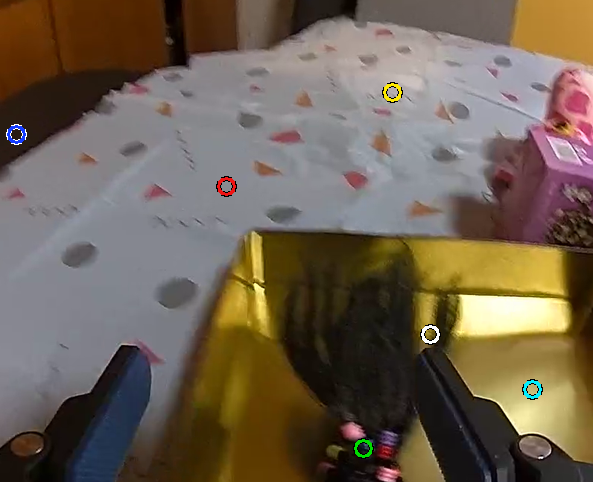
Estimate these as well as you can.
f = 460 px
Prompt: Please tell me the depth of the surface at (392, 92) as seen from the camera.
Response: around 59.6 cm

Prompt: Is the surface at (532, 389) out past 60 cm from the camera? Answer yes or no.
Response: no

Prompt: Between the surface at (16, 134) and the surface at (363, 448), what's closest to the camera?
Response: the surface at (363, 448)

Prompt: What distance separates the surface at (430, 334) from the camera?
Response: around 22.7 cm

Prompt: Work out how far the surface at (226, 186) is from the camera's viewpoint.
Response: around 43.9 cm

